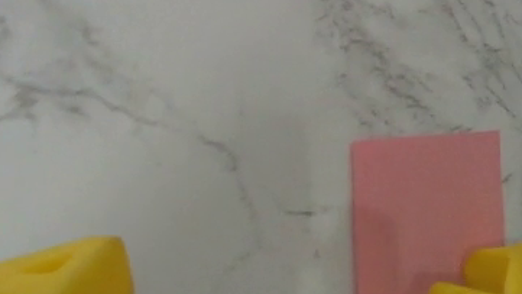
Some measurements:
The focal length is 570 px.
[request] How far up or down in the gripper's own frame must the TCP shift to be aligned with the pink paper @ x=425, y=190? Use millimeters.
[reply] down: 90 mm
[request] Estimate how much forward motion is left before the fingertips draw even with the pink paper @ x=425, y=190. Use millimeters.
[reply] 132 mm
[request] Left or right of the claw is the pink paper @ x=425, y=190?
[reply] right
